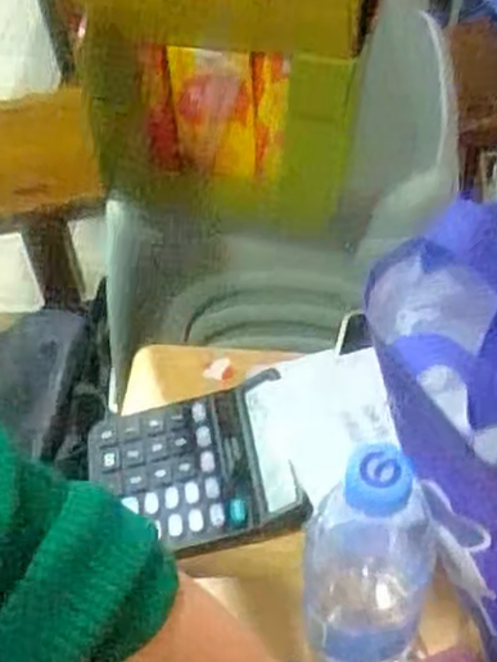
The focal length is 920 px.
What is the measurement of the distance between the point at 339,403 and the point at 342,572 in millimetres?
118

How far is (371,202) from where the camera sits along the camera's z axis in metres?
0.706

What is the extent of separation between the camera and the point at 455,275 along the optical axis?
1.495 ft

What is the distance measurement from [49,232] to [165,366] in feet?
1.815

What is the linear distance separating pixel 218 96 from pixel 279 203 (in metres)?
0.105

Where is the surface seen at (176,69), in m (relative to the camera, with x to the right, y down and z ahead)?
(-0.045, -0.166, 0.623)

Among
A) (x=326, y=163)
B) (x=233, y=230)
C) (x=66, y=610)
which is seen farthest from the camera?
(x=233, y=230)

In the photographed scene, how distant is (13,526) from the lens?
11.50 inches

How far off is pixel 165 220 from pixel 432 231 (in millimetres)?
337

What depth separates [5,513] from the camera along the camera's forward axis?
0.959 ft

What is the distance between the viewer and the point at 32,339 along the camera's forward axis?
108.7cm

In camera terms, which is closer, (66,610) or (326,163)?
(66,610)

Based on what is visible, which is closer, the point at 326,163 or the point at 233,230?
the point at 326,163

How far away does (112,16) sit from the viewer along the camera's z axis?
0.624 m

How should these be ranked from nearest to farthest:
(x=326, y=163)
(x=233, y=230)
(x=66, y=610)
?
(x=66, y=610)
(x=326, y=163)
(x=233, y=230)

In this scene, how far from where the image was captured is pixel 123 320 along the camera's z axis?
0.817m

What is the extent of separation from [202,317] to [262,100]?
0.748 feet

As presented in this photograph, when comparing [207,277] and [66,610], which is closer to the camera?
[66,610]

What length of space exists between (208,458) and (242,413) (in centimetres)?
3.9

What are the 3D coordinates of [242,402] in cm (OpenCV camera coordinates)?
(-0.4, 5.0, 63.3)

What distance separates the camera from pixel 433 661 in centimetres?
49.8

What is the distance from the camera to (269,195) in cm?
70.4

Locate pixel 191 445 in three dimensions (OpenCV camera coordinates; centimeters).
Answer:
(-3.9, 7.9, 62.9)
